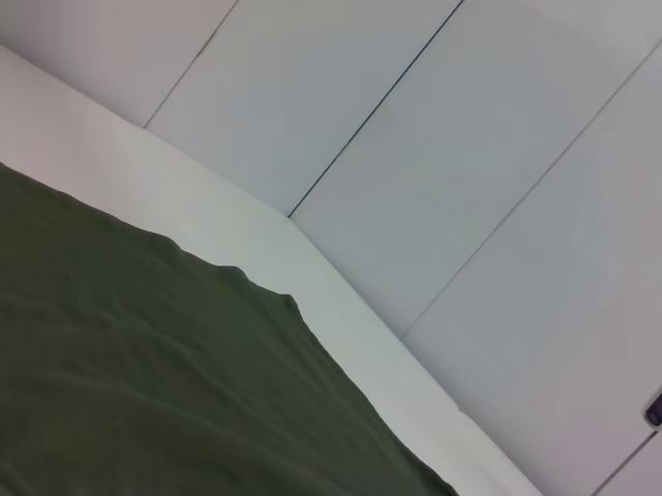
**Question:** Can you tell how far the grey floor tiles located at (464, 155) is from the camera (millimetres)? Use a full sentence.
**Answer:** The distance between the camera and the grey floor tiles located at (464, 155) comes out to 1129 millimetres.

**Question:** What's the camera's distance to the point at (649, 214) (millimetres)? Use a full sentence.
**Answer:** The point at (649, 214) sits 932 millimetres from the camera.

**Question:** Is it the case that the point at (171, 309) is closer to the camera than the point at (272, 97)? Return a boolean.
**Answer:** true

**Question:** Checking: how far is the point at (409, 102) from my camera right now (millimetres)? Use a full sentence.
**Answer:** From the viewpoint of this photo, the point at (409, 102) is 1222 millimetres away.

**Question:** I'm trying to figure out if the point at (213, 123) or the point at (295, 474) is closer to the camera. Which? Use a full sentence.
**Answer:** Of the point at (213, 123) and the point at (295, 474), the lower depth value goes to the point at (295, 474).

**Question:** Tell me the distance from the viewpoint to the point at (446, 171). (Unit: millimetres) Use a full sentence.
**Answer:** The distance between the lens and the point at (446, 171) is 1142 millimetres.

